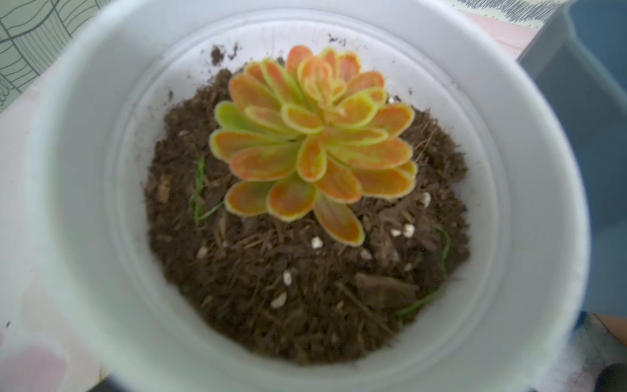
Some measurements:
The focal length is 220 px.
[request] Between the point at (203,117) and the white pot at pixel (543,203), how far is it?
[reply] Approximately 4.4 inches.
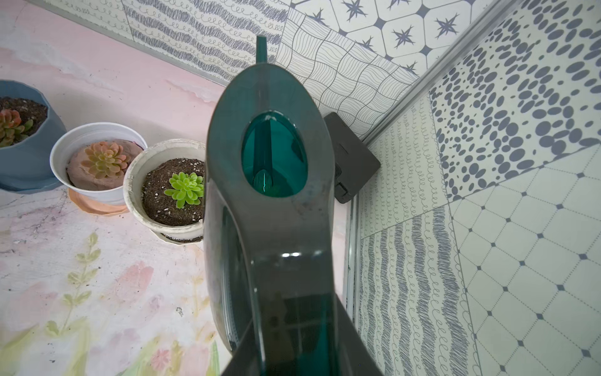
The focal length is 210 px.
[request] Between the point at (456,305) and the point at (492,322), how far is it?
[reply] Approximately 2.1 inches.
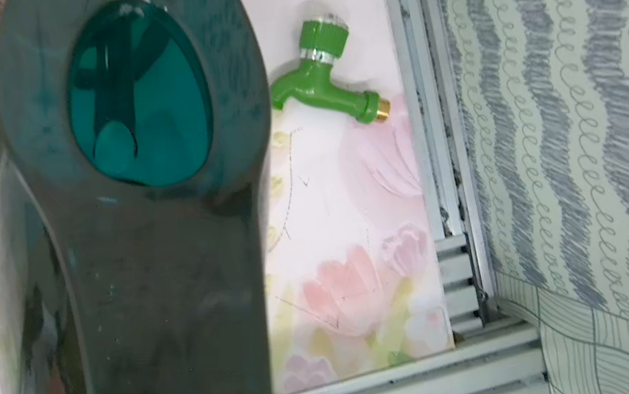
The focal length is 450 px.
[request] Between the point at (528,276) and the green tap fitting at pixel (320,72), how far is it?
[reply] Approximately 10.7 inches.
